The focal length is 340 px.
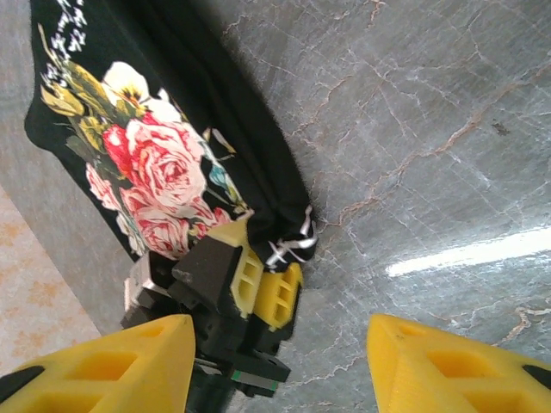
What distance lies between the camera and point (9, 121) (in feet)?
1.53

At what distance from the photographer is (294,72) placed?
0.586 ft

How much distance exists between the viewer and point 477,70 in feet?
0.43

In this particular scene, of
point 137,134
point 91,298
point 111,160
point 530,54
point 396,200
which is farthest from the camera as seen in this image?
point 91,298

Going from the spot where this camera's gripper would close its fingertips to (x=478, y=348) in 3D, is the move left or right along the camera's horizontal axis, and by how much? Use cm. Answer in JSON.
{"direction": "right", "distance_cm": 4.1}

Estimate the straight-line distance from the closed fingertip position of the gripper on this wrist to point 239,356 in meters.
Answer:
0.10

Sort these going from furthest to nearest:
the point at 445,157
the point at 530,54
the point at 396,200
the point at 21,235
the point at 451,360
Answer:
the point at 21,235
the point at 396,200
the point at 445,157
the point at 530,54
the point at 451,360

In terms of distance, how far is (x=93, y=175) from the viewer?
0.29m

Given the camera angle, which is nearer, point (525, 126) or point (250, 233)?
point (525, 126)

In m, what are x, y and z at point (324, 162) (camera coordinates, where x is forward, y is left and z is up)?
(0.191, -0.026, 0.024)

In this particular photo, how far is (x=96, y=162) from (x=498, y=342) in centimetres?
29.4

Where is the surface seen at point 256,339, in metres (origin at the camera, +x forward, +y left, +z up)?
(0.193, 0.013, -0.078)

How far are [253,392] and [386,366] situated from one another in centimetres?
14.0

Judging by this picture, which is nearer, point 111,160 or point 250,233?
point 250,233

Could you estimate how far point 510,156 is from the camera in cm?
13.7

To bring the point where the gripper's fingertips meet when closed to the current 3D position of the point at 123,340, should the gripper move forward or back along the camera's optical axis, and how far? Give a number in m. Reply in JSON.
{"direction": "back", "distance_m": 0.019}

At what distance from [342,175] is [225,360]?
0.12m

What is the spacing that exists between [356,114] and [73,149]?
9.64 inches

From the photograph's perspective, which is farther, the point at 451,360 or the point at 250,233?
the point at 250,233

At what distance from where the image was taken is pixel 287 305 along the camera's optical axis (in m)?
0.21

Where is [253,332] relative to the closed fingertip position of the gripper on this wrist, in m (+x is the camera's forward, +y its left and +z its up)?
(0.101, 0.015, -0.039)

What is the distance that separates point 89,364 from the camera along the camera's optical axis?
0.07 meters

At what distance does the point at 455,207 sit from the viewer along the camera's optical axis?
6.24 inches

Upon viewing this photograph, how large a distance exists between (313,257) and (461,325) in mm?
93

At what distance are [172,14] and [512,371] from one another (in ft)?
0.69

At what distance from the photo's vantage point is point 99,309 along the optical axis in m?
0.59

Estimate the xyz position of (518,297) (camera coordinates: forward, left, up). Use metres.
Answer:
(0.158, -0.114, -0.044)
